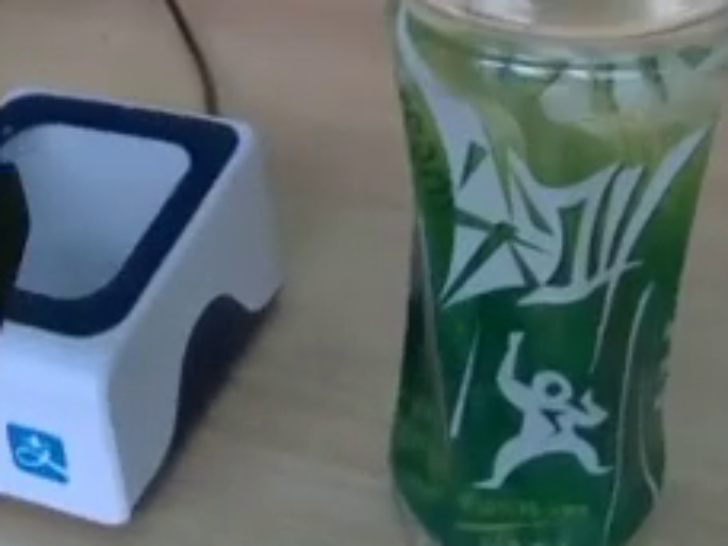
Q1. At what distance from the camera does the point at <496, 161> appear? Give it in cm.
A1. 18.3cm

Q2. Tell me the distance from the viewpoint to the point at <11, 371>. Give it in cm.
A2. 24.4cm

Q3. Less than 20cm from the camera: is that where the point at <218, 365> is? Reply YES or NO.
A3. NO

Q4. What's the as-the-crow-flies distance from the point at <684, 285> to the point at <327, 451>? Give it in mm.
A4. 128mm

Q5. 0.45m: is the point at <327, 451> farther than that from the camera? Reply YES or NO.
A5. NO

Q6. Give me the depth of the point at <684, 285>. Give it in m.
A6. 0.332m

